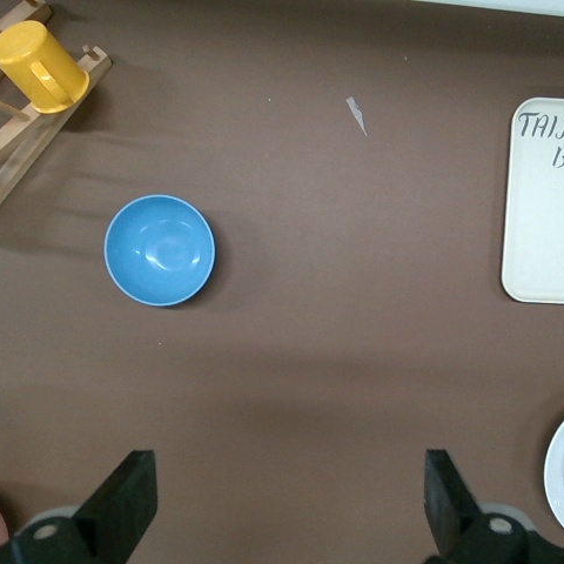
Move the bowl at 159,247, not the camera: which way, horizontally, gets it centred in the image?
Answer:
Right.
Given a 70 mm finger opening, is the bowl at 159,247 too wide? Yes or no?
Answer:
Yes.
